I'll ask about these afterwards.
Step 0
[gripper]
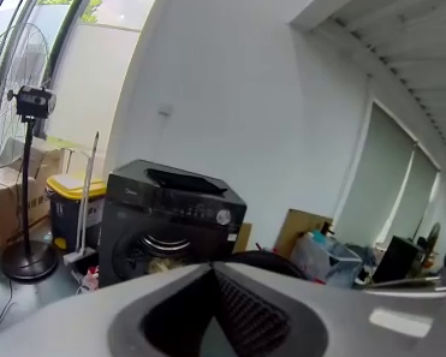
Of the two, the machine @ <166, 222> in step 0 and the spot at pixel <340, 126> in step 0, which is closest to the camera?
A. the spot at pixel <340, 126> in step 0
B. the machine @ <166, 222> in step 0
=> B. the machine @ <166, 222> in step 0
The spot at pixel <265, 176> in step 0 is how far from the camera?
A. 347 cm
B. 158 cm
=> B. 158 cm
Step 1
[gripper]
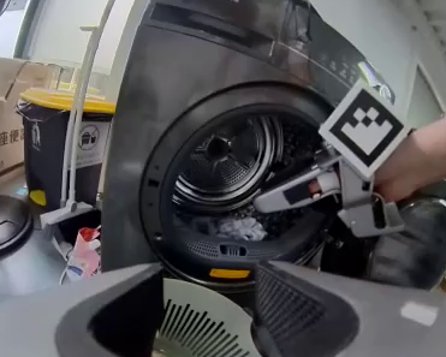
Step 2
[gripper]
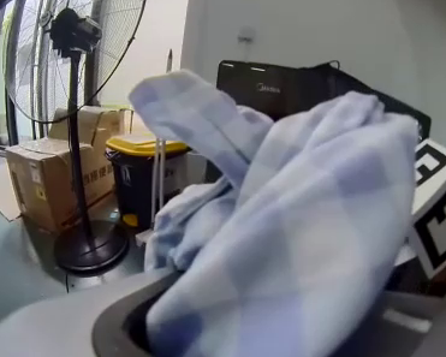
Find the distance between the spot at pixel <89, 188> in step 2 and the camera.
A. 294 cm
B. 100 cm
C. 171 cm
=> B. 100 cm
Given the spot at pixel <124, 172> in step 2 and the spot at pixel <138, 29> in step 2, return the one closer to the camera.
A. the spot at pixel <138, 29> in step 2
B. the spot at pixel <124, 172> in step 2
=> B. the spot at pixel <124, 172> in step 2
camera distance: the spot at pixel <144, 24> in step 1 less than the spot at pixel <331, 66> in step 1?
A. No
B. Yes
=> B. Yes
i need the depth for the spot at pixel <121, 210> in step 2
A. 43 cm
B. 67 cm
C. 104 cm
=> C. 104 cm
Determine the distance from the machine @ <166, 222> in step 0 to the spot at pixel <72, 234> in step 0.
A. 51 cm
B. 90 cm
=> B. 90 cm
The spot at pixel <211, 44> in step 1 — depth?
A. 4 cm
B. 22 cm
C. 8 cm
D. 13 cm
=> B. 22 cm
